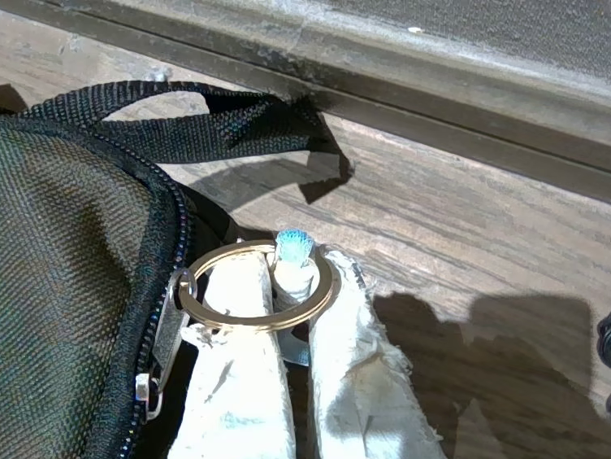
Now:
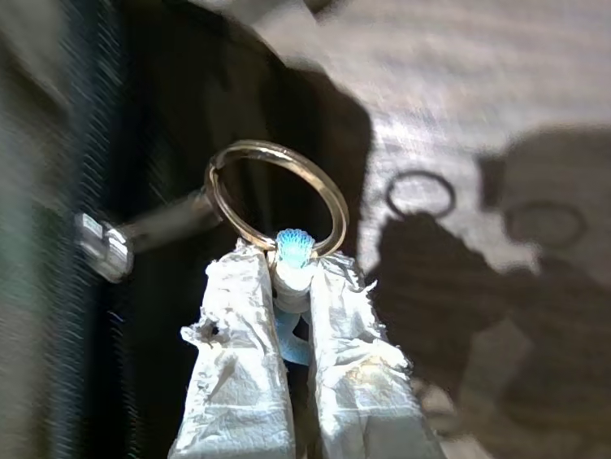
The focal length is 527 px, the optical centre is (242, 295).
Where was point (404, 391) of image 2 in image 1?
on the gripper
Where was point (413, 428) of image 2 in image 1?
on the gripper
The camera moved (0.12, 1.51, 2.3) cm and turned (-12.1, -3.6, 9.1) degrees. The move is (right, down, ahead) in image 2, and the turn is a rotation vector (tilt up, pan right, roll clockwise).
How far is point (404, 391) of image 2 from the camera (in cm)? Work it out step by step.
In image 1: it moves with the camera, so can't triangulate
Estimated depth ≈ 8.6 cm
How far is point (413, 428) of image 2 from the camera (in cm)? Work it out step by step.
In image 1: it moves with the camera, so can't triangulate
Estimated depth ≈ 8.1 cm
